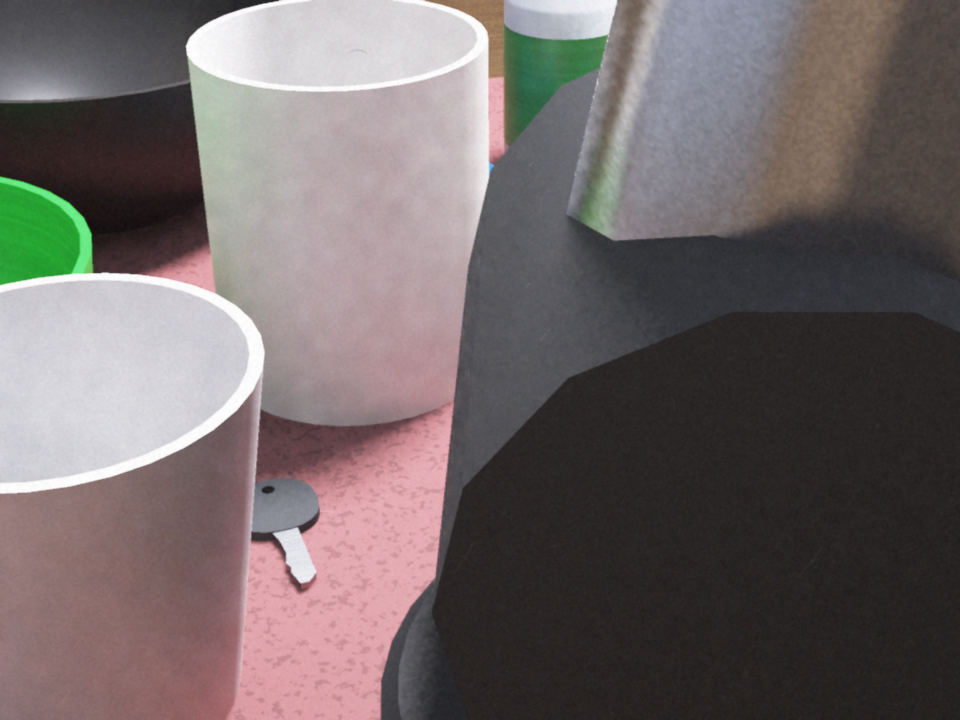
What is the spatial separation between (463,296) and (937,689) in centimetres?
24.9

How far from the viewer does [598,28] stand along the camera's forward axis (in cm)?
57.5

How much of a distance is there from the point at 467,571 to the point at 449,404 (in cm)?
24.6

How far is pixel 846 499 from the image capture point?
20.8 cm

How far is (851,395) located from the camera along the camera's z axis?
0.20 meters

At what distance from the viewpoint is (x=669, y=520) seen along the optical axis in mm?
212

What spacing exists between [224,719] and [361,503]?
3.58 inches

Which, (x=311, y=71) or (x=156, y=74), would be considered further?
(x=156, y=74)

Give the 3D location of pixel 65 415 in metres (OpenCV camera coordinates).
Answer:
(-0.102, 0.014, 0.353)

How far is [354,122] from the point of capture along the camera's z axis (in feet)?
1.32

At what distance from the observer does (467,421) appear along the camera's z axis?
0.23m

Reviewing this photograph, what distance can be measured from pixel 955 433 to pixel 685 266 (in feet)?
0.15

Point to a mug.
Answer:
(345, 195)

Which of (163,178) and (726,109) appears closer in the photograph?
(726,109)

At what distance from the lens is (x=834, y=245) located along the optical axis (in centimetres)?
20.8

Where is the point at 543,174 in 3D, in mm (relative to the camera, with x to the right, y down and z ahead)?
(12, -35, 273)

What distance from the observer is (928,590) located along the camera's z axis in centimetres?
21.6
